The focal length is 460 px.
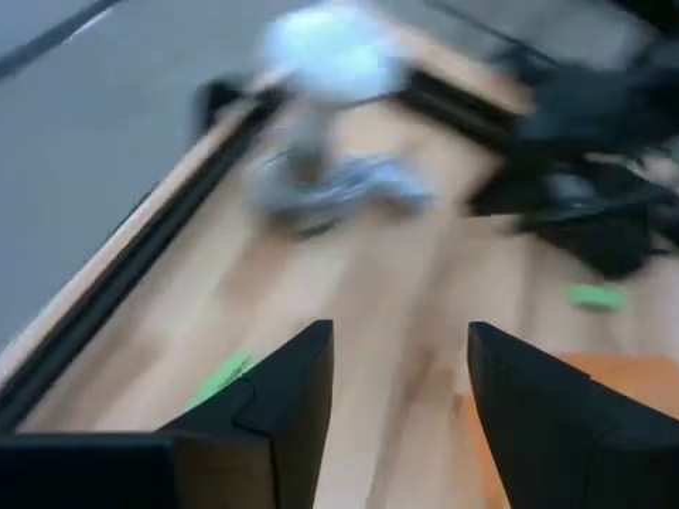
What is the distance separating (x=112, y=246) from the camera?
1.217 ft

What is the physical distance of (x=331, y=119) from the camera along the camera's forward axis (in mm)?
348

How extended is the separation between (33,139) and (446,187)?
143.0cm

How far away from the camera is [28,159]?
4.582 ft

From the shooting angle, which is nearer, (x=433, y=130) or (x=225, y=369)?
(x=225, y=369)

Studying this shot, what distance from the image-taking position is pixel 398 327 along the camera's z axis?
0.41 meters

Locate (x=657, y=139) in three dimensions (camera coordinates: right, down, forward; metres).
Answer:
(0.197, -0.072, 0.274)

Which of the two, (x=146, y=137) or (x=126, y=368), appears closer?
(x=126, y=368)

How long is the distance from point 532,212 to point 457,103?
301 millimetres

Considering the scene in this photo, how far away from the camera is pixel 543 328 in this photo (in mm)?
441

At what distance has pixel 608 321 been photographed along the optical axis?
1.530ft

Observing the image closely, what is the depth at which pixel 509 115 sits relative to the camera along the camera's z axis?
58.8 centimetres

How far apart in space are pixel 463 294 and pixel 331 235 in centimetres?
14.0

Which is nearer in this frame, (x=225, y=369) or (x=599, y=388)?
(x=599, y=388)

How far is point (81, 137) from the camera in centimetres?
148.2

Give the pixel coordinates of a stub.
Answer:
(224, 375)

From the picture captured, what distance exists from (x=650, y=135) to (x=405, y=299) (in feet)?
0.75

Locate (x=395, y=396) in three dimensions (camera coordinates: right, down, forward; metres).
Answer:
(0.046, 0.116, 0.370)
